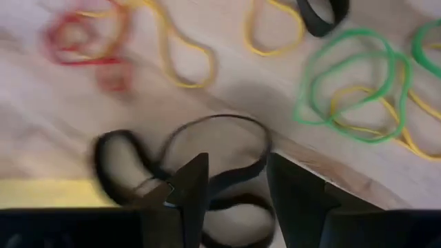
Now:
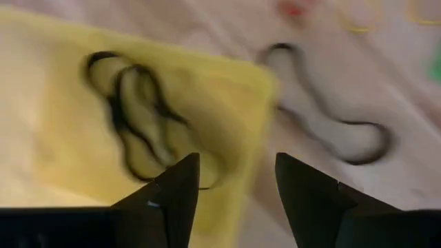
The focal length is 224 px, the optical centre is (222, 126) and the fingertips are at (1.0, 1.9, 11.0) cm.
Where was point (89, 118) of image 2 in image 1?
out of view
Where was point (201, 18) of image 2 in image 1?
[31, 120]
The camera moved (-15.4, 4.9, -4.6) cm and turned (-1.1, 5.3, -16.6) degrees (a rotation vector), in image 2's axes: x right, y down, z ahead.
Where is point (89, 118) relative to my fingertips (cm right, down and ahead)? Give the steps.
In image 1: out of view, so can't triangulate
Depth ≈ 24.3 cm
Right of the camera ≈ -14.6 cm
Down from the camera ≈ -0.9 cm
From the fingertips = (right, down, depth) - fingertips = (-14.6, -0.9, 24.3) - (1.0, 1.9, 11.0) = (-15.6, -2.8, 13.3) cm
Is that point where the fingertips would close? no
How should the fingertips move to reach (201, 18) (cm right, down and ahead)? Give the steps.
In image 1: (31, 120)
Lens distortion: small
Corrected for the turn = (31, 120) rotated by (1.1, -5.3, 16.6) degrees = (3, 53)
Disparity in x = 3 - 201 = -198 px
Pixels from centre = 3 - 222 = -219 px
Depth = (focal length · move right - pixels from centre · move ahead) / disparity = (224 · (-15.4) - (-219) · (-4.6)) / (-198) = (-3449.6 - 1007.4) / (-198) = -4457 / (-198) = 22.5 cm
Right of the camera = (x - centre x) · depth / focal length = (201 - 222) · 22.5 / 224 = -2.1 cm
Down from the camera = (y - centre y) · depth / focal length = (18 - 126) · 22.5 / 224 = -10.8 cm
From the fingertips = (right, down, depth) - fingertips = (-2.1, -10.8, 22.5) - (1.0, 1.9, 11.0) = (-3.1, -12.7, 11.5) cm
Is that point where the fingertips would close? no
